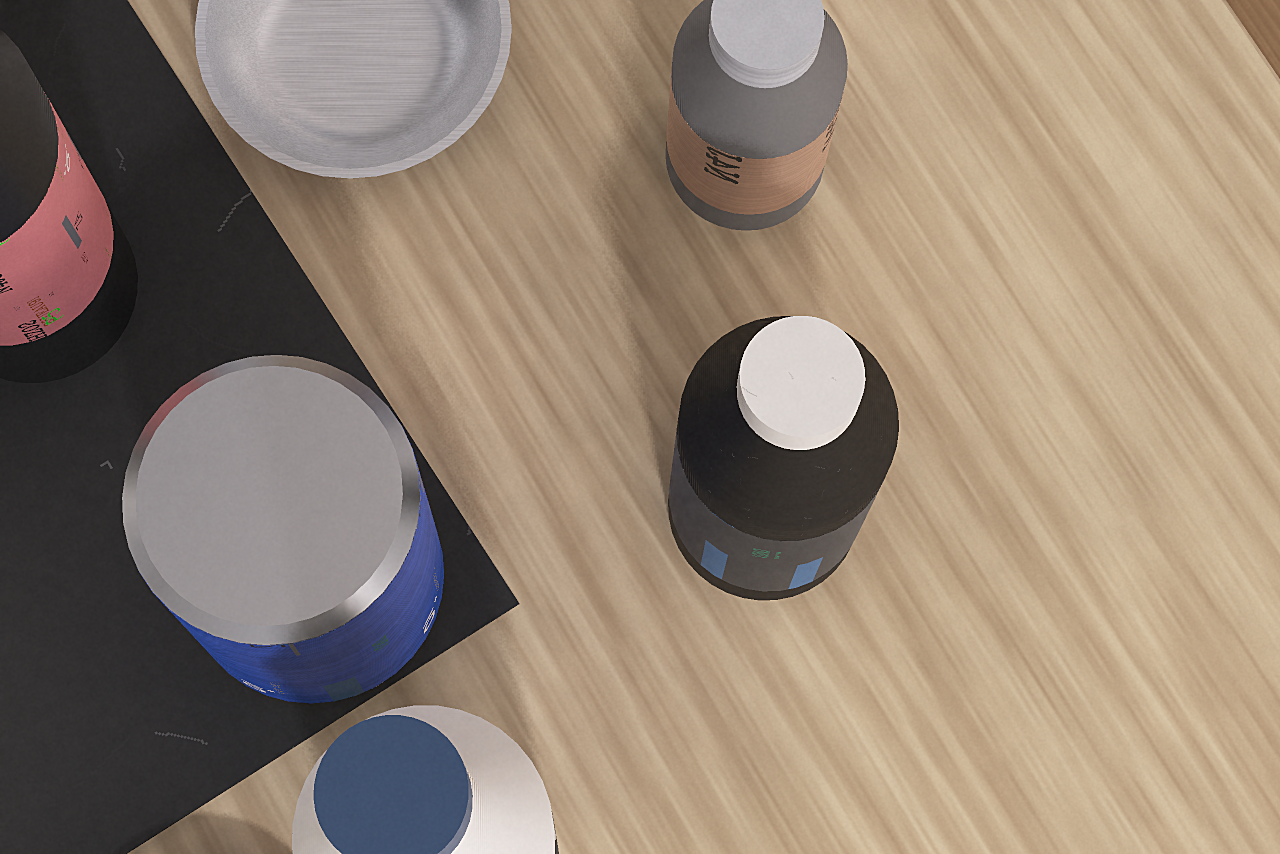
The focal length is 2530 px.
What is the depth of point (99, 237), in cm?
69.7
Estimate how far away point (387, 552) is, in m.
0.623
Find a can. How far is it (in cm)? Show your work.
Location: (286, 527)
Endpoints: (184, 626), (401, 425)
Span in pixels = √((401 - 184)² + (626 - 425)²) = 296 px
True span ≈ 7.3 cm
Distance = focal length · true span / span in pixels = 2530 · 7.3 / 296 = 62.4 cm
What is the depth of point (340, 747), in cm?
49.1
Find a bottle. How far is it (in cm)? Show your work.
Location: (753, 108)
Endpoints: (669, 106), (836, 119)
Span in pixels = √((836 - 669)² + (119 - 106)²) = 168 px
True span ≈ 4.7 cm
Distance = focal length · true span / span in pixels = 2530 · 4.7 / 168 = 70.8 cm
